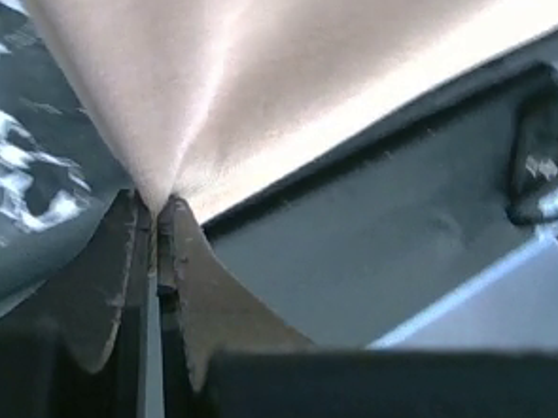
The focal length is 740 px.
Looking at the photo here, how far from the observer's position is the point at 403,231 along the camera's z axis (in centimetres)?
37.8

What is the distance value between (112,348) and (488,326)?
45.1 centimetres

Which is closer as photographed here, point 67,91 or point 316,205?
point 67,91

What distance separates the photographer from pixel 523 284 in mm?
497

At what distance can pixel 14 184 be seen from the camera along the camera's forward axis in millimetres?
227

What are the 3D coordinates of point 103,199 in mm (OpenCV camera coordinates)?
(-61, -3, 253)

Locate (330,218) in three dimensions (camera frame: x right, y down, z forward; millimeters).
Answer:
(22, 3, 337)

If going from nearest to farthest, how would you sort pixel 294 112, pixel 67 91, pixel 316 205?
1. pixel 294 112
2. pixel 67 91
3. pixel 316 205

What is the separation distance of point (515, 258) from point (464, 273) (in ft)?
0.17

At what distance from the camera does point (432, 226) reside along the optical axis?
1.287ft

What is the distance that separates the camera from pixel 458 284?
0.44 m

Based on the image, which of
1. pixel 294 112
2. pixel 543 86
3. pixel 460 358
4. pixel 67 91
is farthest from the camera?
pixel 543 86

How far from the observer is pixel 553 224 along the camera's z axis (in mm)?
467

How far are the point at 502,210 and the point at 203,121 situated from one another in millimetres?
317

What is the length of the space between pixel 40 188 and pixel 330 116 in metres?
0.11

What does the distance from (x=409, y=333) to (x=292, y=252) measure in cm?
12.9

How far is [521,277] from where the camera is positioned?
490 millimetres

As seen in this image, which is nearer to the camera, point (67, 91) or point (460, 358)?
point (460, 358)

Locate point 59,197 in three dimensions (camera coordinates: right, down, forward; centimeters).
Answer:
(-7.3, -0.4, 24.0)

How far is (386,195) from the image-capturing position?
35.6 cm

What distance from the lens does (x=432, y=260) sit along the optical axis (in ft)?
1.34
